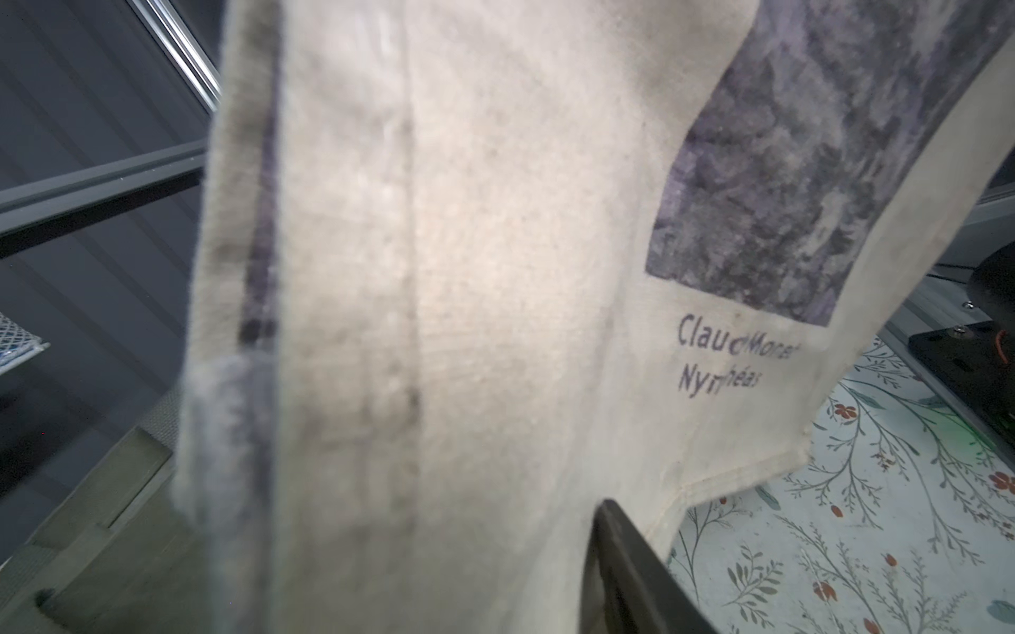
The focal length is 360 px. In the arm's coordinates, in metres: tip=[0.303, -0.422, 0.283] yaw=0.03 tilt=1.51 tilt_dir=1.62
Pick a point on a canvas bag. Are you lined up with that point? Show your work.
Canvas bag: at (569, 232)
Going straight down, the gripper lands: below the picture
Error right in the picture ≈ 0.039 m
Error up in the picture ≈ 0.011 m
Picture right, in the arm's axes = (cos(yaw), sin(yaw)) = (cos(0.03), sin(0.03)) = (1.000, 0.030)
Picture up, in the arm's axes = (-sin(yaw), cos(yaw)) = (-0.030, 1.000)
Move = error right × picture right + error up × picture up = 0.039 × (1.000, 0.030) + 0.011 × (-0.030, 1.000) = (0.039, 0.012) m
New position = tip + move = (0.303, -0.422) + (0.039, 0.012) = (0.342, -0.410) m
Distance to move = √(0.039² + 0.012²) = 0.041 m
Lined up (within 0.02 m)? 0.041 ≥ 0.02, so no
